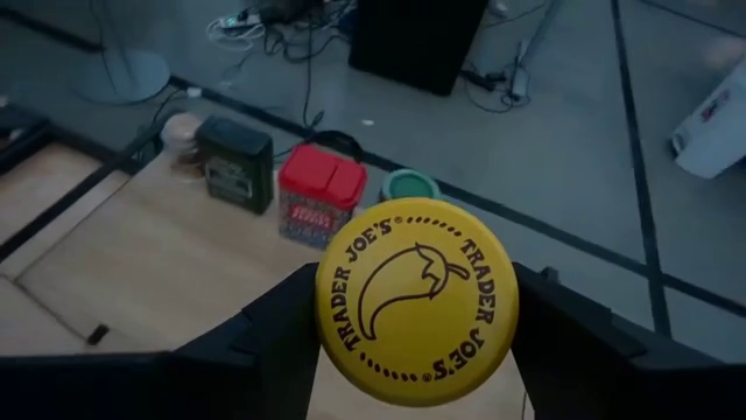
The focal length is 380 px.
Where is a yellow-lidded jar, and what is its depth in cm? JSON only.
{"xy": [415, 302], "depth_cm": 8.2}
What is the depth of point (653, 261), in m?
1.675
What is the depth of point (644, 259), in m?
1.671
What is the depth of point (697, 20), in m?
3.554
